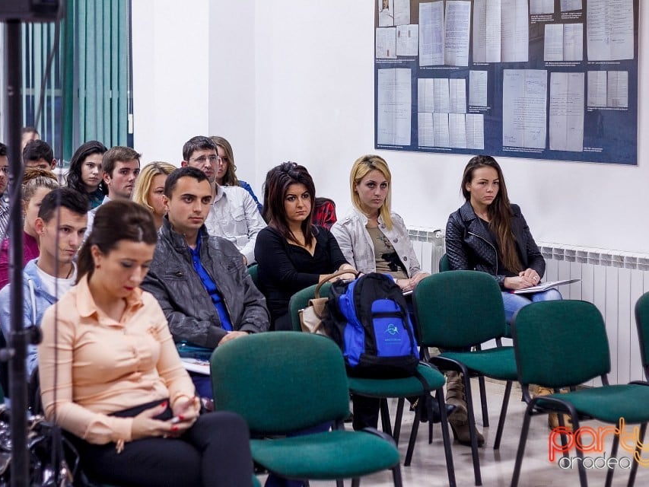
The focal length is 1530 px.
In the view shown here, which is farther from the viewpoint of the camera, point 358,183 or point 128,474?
point 358,183

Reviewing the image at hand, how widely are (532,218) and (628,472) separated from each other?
7.96 feet

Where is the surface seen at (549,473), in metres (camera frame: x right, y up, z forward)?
(0.88, -0.89, 5.97)

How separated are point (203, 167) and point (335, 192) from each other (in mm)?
1810

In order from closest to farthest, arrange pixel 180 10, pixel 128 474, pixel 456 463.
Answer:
pixel 128 474 < pixel 456 463 < pixel 180 10

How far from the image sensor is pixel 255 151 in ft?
34.7

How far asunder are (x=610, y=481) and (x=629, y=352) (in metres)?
1.92

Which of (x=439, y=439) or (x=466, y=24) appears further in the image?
(x=466, y=24)

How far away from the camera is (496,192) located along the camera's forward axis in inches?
302

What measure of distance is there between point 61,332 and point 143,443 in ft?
1.18

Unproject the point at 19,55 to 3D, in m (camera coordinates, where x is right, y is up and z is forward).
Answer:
(-0.63, 0.39, 3.18)

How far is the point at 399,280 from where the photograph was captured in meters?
7.33

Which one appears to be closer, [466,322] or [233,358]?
[233,358]

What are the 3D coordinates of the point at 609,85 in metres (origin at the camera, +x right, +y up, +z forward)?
(1.40, 0.77, 7.52)

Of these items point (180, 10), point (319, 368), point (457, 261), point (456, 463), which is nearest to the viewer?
point (319, 368)

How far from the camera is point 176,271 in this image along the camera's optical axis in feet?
17.8

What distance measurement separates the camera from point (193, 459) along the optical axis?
398 centimetres

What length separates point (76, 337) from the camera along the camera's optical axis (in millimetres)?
4003

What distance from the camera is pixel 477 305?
6398 mm

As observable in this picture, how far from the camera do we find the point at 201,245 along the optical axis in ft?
18.5

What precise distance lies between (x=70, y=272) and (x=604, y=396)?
1.90 metres

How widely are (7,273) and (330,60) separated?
164 inches

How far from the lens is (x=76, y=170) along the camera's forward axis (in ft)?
28.2
